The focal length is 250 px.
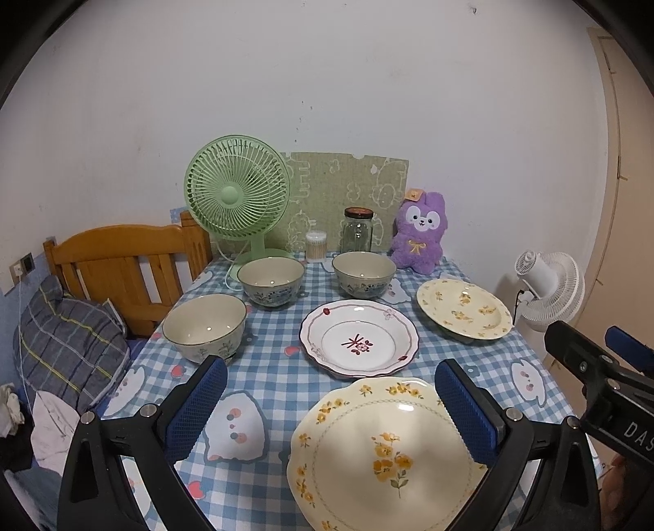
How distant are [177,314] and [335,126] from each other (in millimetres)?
556

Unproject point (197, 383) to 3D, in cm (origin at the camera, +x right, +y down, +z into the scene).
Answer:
(-5.0, 3.7, 8.1)

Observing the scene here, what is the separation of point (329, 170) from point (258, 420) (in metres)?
0.581

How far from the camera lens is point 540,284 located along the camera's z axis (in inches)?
22.74

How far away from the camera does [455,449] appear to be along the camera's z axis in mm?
211

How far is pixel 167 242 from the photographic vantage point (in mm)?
634

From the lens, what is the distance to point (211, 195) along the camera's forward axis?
40.9 cm

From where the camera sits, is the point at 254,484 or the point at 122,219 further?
the point at 122,219

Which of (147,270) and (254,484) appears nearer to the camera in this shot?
(254,484)

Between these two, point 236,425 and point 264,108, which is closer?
point 236,425

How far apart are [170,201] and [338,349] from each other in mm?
635

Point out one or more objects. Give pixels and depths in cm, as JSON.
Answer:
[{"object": "white wall", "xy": [327, 82], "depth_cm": 48.3}]

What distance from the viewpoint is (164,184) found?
0.575 meters

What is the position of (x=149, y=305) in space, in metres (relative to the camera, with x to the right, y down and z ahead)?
(-0.667, 0.073, 0.755)

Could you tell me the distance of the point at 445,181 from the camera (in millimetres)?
623

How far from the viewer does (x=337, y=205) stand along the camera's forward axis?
0.654 metres

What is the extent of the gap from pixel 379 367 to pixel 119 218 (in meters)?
0.881

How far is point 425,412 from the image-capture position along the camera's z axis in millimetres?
258
